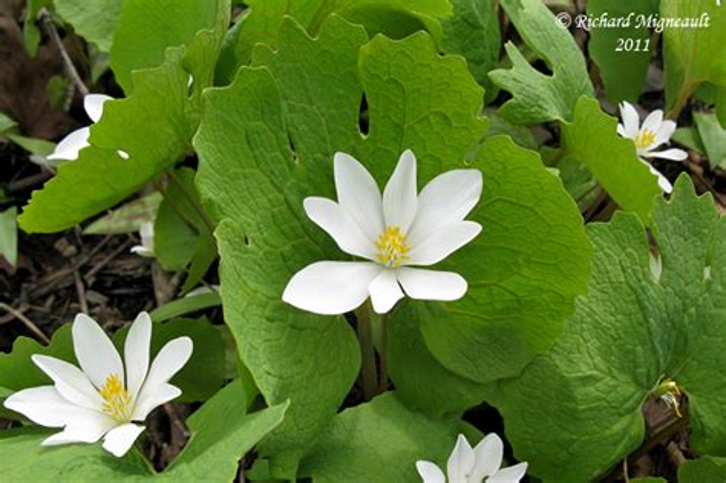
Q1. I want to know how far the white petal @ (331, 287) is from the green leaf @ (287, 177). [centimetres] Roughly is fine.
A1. 3 centimetres

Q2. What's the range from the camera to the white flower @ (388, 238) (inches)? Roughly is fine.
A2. 11 inches

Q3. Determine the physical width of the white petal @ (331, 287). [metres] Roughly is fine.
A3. 0.01 metres

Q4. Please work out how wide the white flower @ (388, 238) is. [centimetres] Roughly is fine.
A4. 5 centimetres

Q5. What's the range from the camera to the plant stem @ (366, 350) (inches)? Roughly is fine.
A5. 13 inches

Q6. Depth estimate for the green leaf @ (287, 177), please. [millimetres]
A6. 292 millimetres

